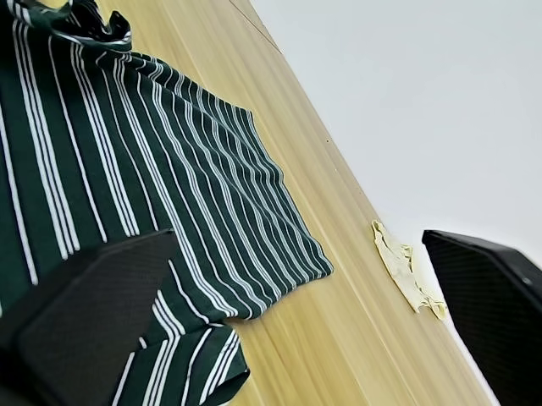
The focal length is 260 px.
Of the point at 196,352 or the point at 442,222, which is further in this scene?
the point at 442,222

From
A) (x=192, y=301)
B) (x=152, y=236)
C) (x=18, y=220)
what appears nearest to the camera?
(x=152, y=236)

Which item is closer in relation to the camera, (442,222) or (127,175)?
(127,175)

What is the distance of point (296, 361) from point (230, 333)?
9.1 centimetres

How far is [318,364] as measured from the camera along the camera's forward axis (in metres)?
0.250

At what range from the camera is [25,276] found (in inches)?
4.82

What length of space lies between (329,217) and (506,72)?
549 millimetres

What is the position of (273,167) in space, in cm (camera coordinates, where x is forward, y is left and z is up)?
(39.8, 0.6, 7.7)

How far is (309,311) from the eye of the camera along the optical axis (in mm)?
286

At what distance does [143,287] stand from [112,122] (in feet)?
0.623

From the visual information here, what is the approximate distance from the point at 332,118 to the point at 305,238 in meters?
0.538

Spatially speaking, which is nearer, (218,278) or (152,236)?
(152,236)

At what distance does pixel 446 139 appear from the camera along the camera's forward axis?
64.3cm

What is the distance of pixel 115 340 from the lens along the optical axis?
0.063m

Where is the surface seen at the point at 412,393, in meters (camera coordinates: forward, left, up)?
(0.357, -0.187, -0.246)

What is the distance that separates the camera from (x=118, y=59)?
0.232 metres

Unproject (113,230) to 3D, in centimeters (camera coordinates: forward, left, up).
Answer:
(16.4, 10.4, -0.8)

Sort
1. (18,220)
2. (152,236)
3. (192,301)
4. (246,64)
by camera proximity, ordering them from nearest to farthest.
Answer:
(152,236) → (18,220) → (192,301) → (246,64)

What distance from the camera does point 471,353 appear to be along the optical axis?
0.227 ft

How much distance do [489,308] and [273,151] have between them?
41.1cm

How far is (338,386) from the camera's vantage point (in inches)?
10.01

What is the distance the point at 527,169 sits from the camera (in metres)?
0.568

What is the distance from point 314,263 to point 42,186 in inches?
11.06
